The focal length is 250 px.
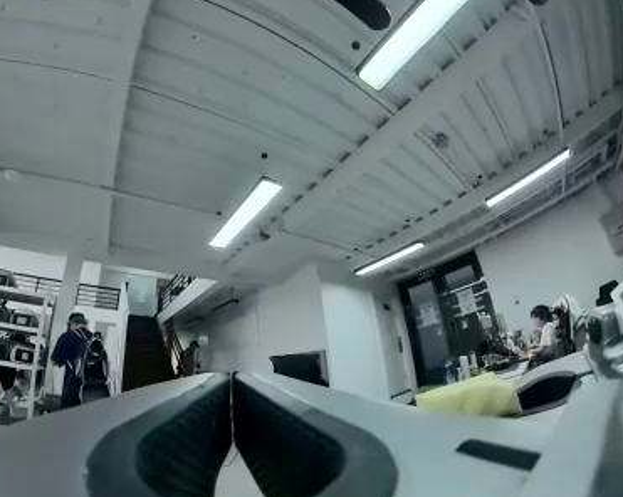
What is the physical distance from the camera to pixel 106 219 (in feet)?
7.065

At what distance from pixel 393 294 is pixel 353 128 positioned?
14.284 ft

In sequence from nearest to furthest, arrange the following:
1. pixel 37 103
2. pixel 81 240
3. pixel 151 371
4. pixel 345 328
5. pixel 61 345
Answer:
pixel 37 103 < pixel 61 345 < pixel 81 240 < pixel 345 328 < pixel 151 371

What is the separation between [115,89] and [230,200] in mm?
1667

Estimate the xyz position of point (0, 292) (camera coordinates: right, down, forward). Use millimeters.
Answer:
(-3377, 533, 1440)

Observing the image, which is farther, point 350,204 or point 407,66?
point 350,204

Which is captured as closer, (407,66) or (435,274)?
(407,66)

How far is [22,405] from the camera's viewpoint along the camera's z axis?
1203 millimetres

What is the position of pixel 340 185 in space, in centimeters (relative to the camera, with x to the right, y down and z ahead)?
(29.0, -61.0, 252.8)

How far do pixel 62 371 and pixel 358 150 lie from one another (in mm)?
4117

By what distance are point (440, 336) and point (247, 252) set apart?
14.129ft

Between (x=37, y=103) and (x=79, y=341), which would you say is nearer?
(x=37, y=103)

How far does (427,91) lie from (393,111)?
0.317m

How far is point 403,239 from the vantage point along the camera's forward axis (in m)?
4.175

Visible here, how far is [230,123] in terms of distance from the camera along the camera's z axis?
181.5cm

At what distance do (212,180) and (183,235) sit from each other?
1.197 m

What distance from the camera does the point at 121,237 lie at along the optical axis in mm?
2827

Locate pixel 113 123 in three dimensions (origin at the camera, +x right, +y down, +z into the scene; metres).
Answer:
(-1.304, -0.905, 1.287)

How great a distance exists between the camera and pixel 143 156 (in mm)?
1825

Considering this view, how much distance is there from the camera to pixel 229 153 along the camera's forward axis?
2.084m

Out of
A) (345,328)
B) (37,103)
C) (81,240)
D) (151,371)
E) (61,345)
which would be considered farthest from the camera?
(151,371)

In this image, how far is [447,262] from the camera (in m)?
5.389

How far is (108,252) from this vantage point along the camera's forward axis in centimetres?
282.8
